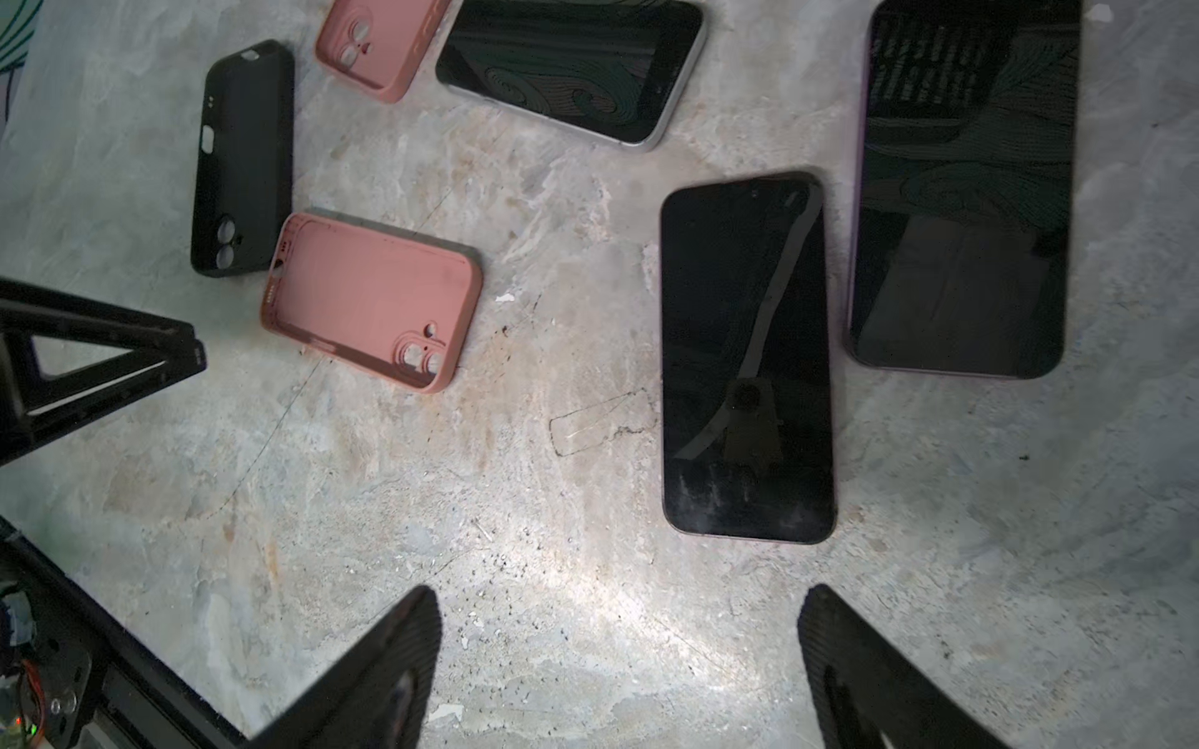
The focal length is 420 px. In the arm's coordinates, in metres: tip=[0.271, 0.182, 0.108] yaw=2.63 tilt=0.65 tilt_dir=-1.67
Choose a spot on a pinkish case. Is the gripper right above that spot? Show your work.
Pinkish case: at (368, 294)
Spot straight below the gripper: (676, 517)
Offset right in the picture ≈ -0.185 m
Offset up in the picture ≈ 0.113 m
Picture right, in the arm's axes = (cos(yaw), sin(yaw)) = (cos(2.63), sin(2.63)) = (-0.872, 0.490)
Picture up, in the arm's axes = (-sin(yaw), cos(yaw)) = (-0.490, -0.872)
Move = offset right · picture right + offset up · picture up = -0.185 · (-0.872, 0.490) + 0.113 · (-0.490, -0.872) = (0.106, -0.189) m
New position = tip + move = (0.271, 0.182) + (0.106, -0.189) = (0.377, -0.007) m
Length of the move = √(0.106² + (-0.189)²) = 0.217 m
Lined up (within 0.02 m)? 0.217 ≥ 0.02, so no
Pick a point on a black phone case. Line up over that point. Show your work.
Black phone case: at (243, 175)
Spot straight below the gripper: (676, 517)
Offset right in the picture ≈ -0.296 m
Offset up in the picture ≈ 0.201 m
Picture right, in the arm's axes = (cos(yaw), sin(yaw)) = (cos(2.63), sin(2.63)) = (-0.872, 0.490)
Picture up, in the arm's axes = (-sin(yaw), cos(yaw)) = (-0.490, -0.872)
Move = offset right · picture right + offset up · picture up = -0.296 · (-0.872, 0.490) + 0.201 · (-0.490, -0.872) = (0.160, -0.320) m
New position = tip + move = (0.271, 0.182) + (0.160, -0.320) = (0.431, -0.138) m
Length of the move = √(0.160² + (-0.320)²) = 0.358 m
Lined up to begin with (within 0.02 m)? 0.358 ≥ 0.02, so no
